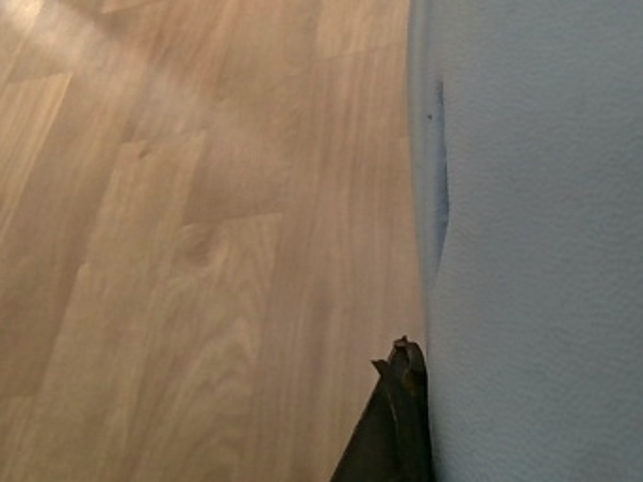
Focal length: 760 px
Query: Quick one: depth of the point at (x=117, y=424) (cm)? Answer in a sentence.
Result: In this image, the depth of the point at (x=117, y=424) is roughly 66 cm.
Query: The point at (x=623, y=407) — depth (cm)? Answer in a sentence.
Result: The point at (x=623, y=407) has a depth from the camera of 7 cm.
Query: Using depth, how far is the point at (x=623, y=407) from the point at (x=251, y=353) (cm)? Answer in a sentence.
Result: Measured in 3D, the distance from the point at (x=623, y=407) to the point at (x=251, y=353) is 58 cm.
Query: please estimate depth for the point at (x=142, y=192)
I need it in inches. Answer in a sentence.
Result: The point at (x=142, y=192) has a depth from the camera of 31 in.
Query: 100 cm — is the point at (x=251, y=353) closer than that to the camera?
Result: yes
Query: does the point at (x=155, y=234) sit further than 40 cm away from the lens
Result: yes
